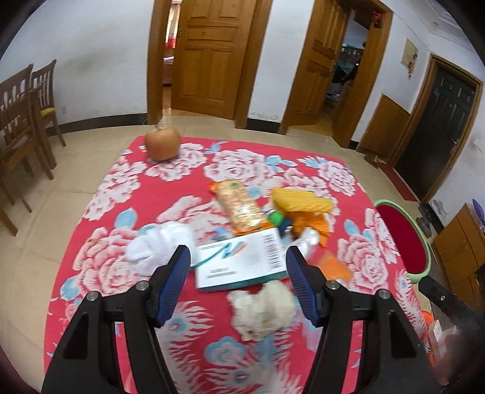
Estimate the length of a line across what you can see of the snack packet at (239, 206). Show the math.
Actual size: about 4.4 cm
Edge pixels: (225, 214), (253, 199)
Size in the image = sqrt((253 - 225)^2 + (214 - 199)^2) = 32 px
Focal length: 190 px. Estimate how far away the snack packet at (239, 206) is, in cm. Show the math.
Distance = focal length * actual size / size in the image = 190 * 4.4 / 32 = 26.1 cm
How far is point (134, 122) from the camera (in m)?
1.53
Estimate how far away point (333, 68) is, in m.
1.77
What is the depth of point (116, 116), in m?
1.43
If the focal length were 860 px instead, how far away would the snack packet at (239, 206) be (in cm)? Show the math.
Distance = focal length * actual size / size in the image = 860 * 4.4 / 32 = 118.3 cm
